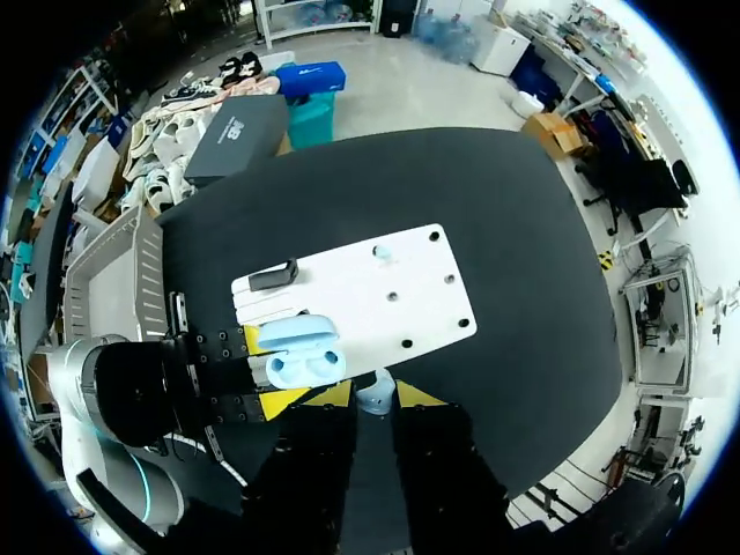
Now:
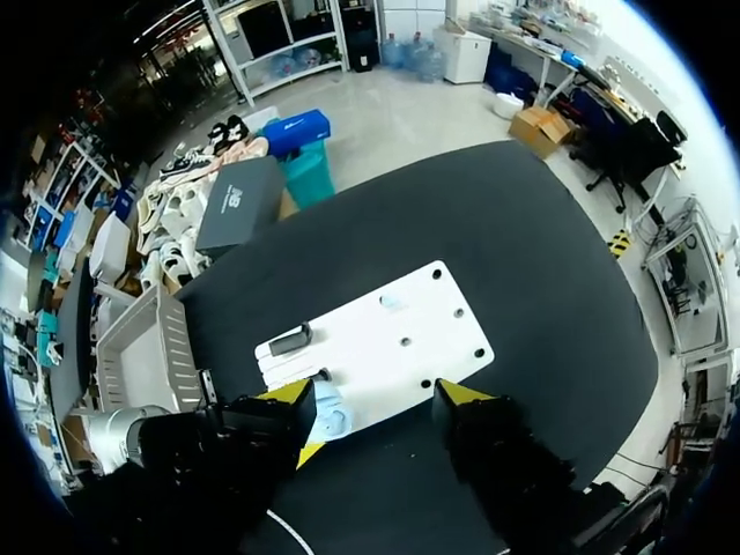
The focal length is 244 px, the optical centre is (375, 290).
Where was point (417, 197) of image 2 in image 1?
[428, 160]
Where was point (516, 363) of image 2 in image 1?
[495, 343]
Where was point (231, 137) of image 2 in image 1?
[243, 72]
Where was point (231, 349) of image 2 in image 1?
[206, 280]
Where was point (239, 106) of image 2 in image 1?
[256, 47]
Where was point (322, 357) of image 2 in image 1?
[303, 299]
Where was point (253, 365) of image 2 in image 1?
[228, 300]
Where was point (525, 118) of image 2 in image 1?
[541, 121]
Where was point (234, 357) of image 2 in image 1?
[208, 289]
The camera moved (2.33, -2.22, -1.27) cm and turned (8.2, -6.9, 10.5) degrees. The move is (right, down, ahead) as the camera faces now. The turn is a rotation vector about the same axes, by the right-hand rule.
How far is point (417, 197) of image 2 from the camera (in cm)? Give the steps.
In image 1: (428, 160)
Lens distortion: too large to triangulate
Estimated depth ≈ 38.2 cm
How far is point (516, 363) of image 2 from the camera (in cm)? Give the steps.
In image 1: (495, 343)
Lens distortion: too large to triangulate
Estimated depth ≈ 28.9 cm
